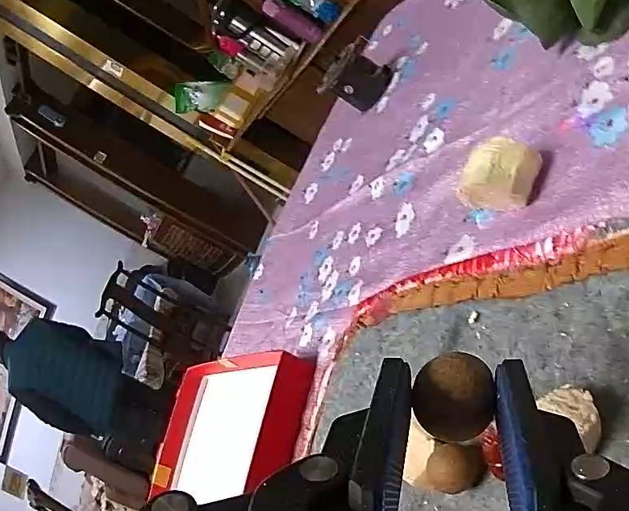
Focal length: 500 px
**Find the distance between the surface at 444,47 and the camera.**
Approximately 45.5 centimetres

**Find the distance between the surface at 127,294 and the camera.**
Approximately 314.5 centimetres

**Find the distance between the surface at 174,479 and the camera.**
Approximately 52.5 centimetres

